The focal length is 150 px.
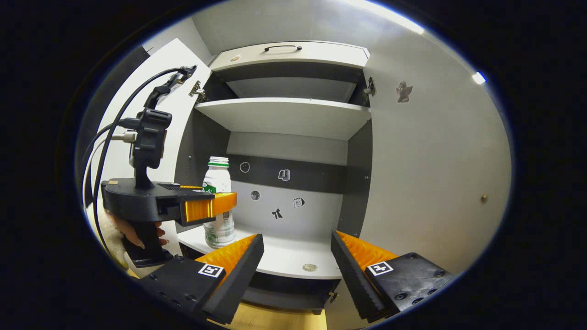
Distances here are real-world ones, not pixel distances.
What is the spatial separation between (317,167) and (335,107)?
0.266 meters

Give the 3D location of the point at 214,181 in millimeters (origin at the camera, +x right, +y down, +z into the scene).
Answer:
(-142, 26, 233)

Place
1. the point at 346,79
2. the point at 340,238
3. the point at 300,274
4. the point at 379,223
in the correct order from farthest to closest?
the point at 346,79
the point at 300,274
the point at 379,223
the point at 340,238

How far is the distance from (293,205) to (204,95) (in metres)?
0.523

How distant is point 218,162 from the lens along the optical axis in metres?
0.243

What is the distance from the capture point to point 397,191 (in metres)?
0.162

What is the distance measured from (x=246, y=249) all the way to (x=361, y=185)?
12.64 inches

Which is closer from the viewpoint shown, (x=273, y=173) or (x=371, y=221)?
(x=371, y=221)

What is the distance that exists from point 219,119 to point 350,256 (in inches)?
21.10

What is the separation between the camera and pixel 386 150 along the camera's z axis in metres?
0.205

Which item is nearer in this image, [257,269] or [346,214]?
[257,269]

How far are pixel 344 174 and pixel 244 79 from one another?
1.721 ft

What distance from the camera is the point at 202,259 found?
75mm

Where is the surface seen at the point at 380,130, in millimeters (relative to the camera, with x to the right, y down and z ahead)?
(158, -80, 228)

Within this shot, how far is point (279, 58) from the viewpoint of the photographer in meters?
0.296

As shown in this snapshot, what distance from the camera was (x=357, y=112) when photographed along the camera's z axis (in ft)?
0.975

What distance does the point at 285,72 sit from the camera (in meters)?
0.356

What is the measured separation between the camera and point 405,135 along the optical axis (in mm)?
152

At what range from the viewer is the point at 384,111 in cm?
20.6

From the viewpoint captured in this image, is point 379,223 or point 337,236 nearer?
point 337,236

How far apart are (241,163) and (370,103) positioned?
1.600 ft

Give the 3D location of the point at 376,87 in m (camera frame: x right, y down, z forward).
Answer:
(0.170, -0.191, 0.223)

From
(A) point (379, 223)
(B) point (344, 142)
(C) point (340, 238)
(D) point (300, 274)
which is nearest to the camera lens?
(C) point (340, 238)
